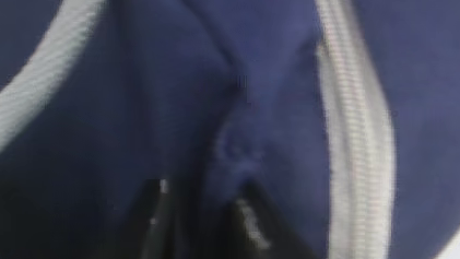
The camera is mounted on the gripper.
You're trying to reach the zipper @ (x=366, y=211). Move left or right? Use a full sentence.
Relative to the gripper, the zipper @ (x=366, y=211) is on the right.
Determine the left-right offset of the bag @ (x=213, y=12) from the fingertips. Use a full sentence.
To line the gripper up with the bag, it needs to move 2 mm to the right.
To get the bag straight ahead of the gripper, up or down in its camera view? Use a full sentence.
To point right at the bag, the image-frame shift for the gripper is up.
